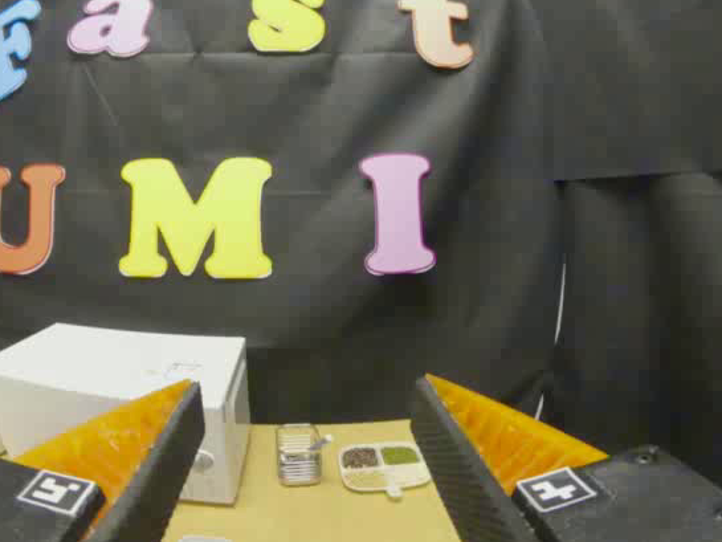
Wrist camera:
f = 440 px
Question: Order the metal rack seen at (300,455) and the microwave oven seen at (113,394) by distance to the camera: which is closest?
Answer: The microwave oven

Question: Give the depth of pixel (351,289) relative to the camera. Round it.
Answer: Around 98 cm

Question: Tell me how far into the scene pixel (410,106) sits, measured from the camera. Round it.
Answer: Around 96 cm

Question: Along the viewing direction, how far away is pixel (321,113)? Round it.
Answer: Around 93 cm

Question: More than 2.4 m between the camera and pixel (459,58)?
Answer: No

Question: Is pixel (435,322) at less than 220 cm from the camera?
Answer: Yes

